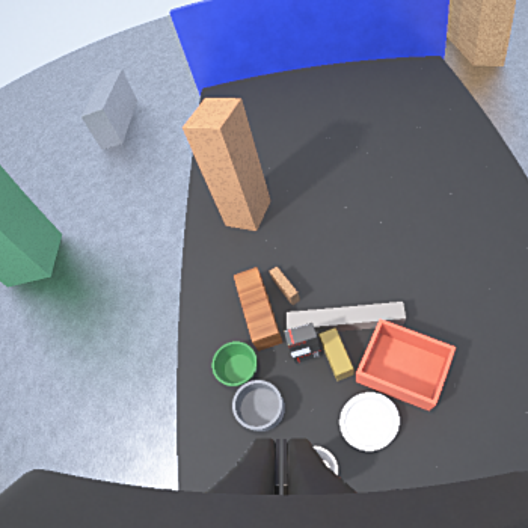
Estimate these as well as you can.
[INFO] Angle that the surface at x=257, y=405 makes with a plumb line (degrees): 90
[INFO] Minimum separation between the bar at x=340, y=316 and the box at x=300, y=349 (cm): 1.3
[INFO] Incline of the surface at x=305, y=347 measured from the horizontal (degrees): 89
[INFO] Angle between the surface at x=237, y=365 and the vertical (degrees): 89
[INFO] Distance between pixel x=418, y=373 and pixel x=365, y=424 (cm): 9.3
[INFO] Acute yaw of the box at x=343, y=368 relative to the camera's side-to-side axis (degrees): 73
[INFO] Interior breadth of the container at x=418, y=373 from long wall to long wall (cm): 6.7
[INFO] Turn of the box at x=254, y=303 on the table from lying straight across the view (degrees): 75
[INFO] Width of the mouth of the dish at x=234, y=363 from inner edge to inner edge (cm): 5.4
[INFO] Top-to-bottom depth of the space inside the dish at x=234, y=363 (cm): 2.2
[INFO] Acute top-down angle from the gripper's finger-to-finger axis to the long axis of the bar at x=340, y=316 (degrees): 1
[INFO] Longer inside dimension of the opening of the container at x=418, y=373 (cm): 9.2
